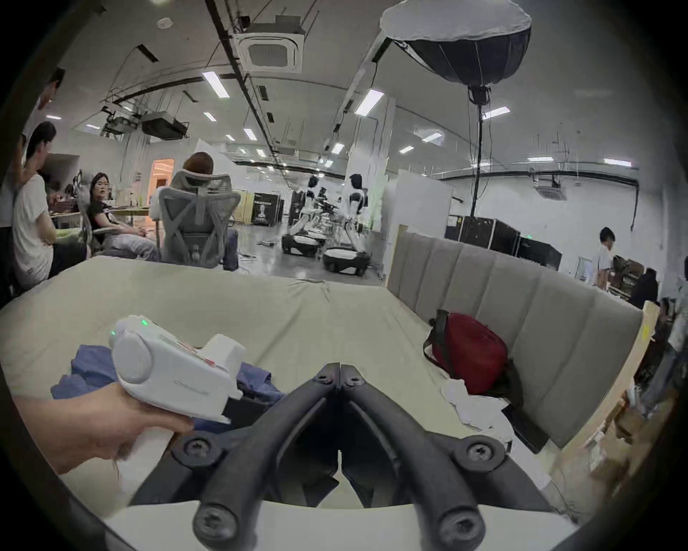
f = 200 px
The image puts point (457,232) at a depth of 4.087 metres.
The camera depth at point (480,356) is 0.418 metres.
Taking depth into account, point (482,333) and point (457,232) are 4.393 metres apart.
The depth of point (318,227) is 4.314 metres.
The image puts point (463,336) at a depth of 0.483 metres.
